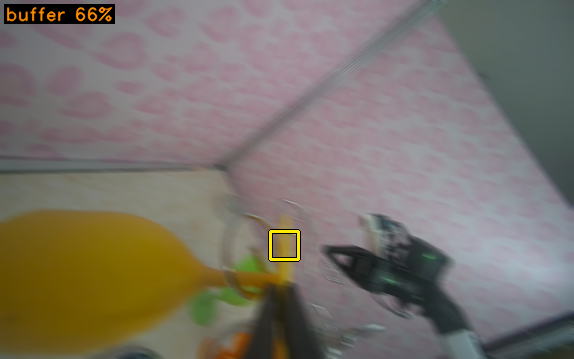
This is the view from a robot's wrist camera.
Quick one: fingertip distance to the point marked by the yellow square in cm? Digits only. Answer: 3.5
